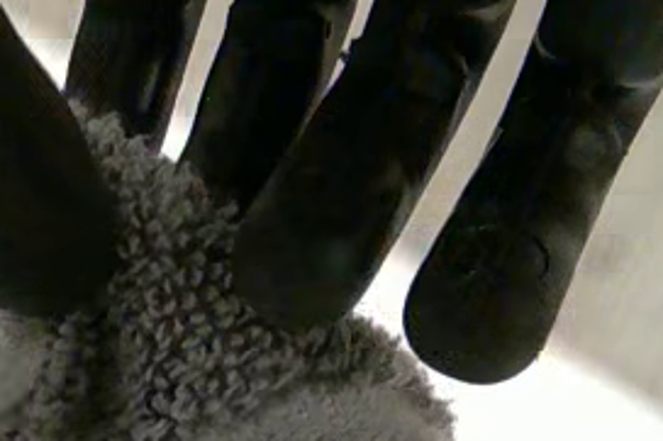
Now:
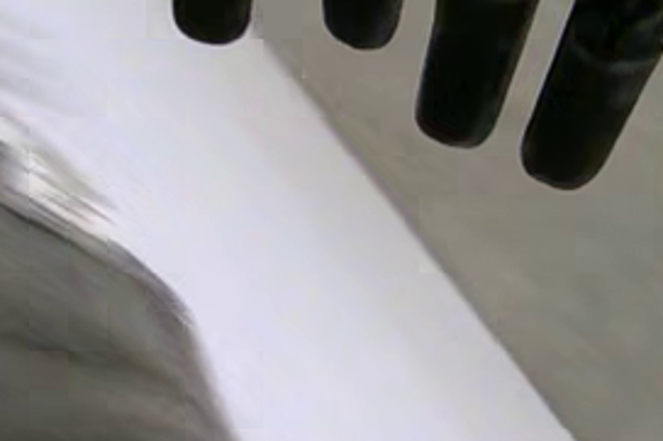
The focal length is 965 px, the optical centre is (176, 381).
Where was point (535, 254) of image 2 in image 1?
[210, 58]
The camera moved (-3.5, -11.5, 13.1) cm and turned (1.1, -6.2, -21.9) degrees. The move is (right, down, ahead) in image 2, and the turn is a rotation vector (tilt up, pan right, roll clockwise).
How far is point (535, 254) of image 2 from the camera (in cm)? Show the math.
In image 1: (210, 58)
Lens distortion: small
With the camera's turn undone = (210, 58) rotated by (-1.1, 6.2, 21.9) degrees = (429, 129)
Disparity in y = 129 - 254 = -125 px
Pixels from centre = 129 - 381 = -252 px
Depth = (focal length × move down - pixels from centre × move ahead) / disparity = (965 × (-11.5) - (-252) × 13.1) / (-125) = (-11097.5 - (-3301.2)) / (-125) = -7796.3 / (-125) = 62.4 cm
